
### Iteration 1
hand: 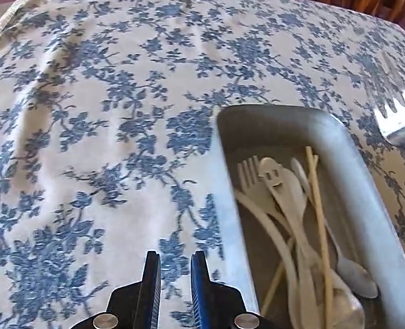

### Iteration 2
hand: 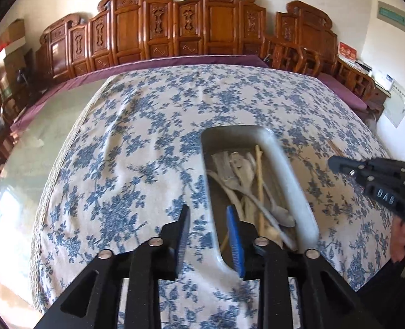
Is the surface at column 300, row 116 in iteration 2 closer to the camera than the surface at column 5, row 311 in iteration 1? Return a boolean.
false
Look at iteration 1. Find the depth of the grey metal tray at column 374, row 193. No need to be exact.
9 inches
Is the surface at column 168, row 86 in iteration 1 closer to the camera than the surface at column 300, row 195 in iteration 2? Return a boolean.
false
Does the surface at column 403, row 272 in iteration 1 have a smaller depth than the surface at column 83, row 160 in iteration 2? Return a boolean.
true
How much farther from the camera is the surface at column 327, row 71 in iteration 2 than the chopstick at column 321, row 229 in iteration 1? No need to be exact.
35 inches
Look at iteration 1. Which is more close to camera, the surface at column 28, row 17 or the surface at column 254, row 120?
the surface at column 254, row 120
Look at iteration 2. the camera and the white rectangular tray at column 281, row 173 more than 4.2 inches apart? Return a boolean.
true
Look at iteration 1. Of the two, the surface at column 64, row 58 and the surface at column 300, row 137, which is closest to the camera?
the surface at column 300, row 137
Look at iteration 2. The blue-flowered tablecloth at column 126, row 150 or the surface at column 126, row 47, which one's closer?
the blue-flowered tablecloth at column 126, row 150
